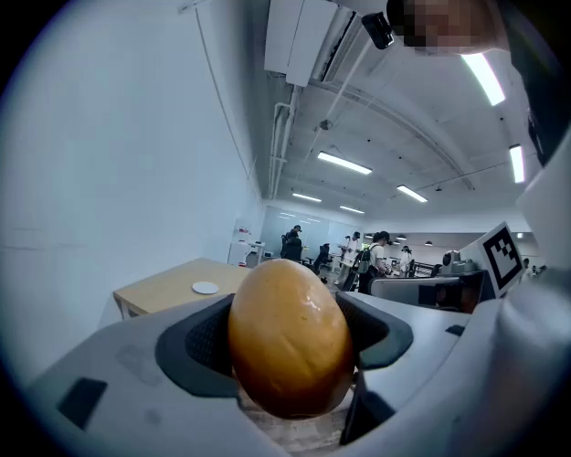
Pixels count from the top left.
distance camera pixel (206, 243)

1.36 m.

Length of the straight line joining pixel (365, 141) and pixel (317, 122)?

1.16 m.

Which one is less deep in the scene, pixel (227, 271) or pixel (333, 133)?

Pixel (227, 271).

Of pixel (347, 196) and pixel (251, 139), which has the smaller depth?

Pixel (251, 139).

